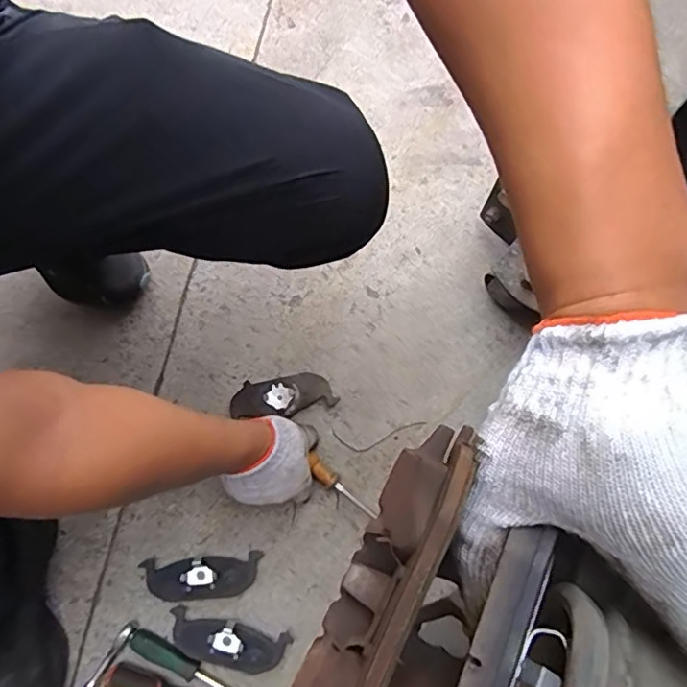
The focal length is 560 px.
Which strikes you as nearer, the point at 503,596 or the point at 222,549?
the point at 503,596

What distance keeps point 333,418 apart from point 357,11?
0.639m

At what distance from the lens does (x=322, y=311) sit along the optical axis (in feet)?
2.485

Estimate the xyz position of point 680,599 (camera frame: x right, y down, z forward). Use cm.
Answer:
(9.7, 7.4, 16.1)

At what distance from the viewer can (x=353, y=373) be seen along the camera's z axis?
2.431ft

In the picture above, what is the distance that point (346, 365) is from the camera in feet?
2.437

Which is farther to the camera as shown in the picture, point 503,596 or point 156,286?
point 156,286

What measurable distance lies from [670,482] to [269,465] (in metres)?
0.475

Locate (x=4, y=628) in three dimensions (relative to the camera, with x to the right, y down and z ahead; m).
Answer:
(-0.348, 0.293, 0.573)

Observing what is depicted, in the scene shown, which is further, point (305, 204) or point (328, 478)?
point (328, 478)

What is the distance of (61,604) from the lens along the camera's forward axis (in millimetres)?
668

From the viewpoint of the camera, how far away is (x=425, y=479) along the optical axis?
207 millimetres

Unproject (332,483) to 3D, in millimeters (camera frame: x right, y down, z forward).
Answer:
(-13, 170, 680)

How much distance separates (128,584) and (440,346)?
1.611 feet

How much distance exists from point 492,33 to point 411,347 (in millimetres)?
560

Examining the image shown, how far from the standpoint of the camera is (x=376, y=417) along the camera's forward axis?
726 millimetres

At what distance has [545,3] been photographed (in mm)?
189

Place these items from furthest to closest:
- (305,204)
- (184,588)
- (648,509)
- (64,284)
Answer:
(64,284), (184,588), (305,204), (648,509)

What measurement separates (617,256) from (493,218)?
0.558 m

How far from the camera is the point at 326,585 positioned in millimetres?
669

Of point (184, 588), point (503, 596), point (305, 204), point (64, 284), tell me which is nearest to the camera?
point (503, 596)

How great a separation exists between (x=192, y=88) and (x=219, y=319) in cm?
37.5

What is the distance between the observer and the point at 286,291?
0.762 meters
